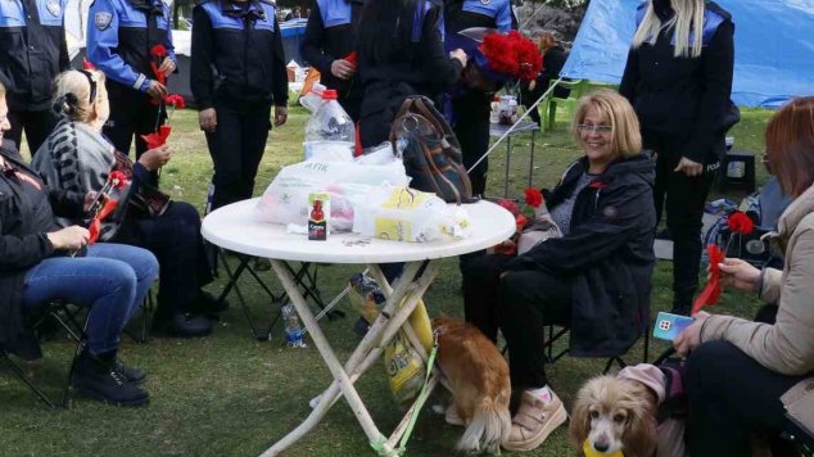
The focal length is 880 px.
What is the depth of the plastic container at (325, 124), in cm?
347.1
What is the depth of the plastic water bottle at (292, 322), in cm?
384.8
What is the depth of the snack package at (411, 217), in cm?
252.1
